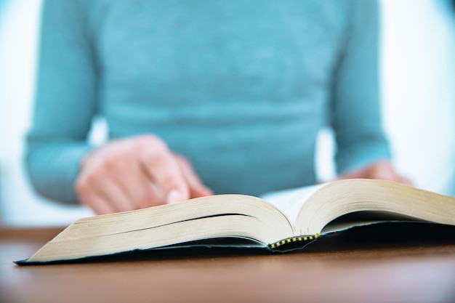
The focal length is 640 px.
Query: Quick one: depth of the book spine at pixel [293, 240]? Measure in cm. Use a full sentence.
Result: Along the camera's viewing axis, the book spine at pixel [293, 240] is 47.8 centimetres out.
